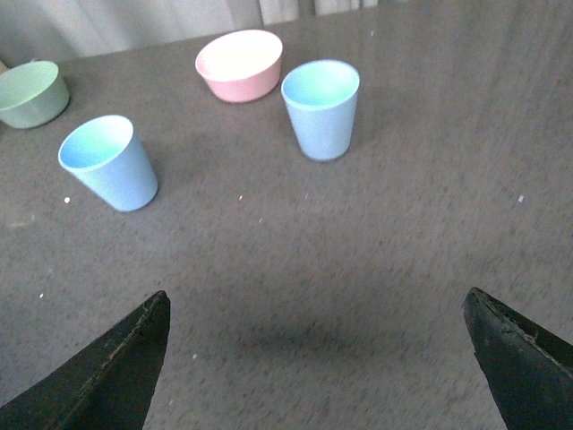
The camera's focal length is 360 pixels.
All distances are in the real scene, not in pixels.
What distance is there between the spot at (199, 286) and the spot at (334, 38)?

That's roughly 0.445 m.

Report the depth value at the spot at (271, 245).

It's about 0.346 m away.

In this picture, how far from the camera is the spot at (199, 286)?

It's 0.331 m away.

Depth-wise, which is further back, the spot at (334, 38) or the spot at (81, 338)?

It's the spot at (334, 38).

How far apart, point to point, are the spot at (320, 331) and the spot at (81, 338)?

That's roughly 0.215 m.

Which is closer: the spot at (320, 331), the spot at (54, 146)?

Pretty sure it's the spot at (320, 331).

please estimate depth for the spot at (254, 385)

That's 0.274 m.

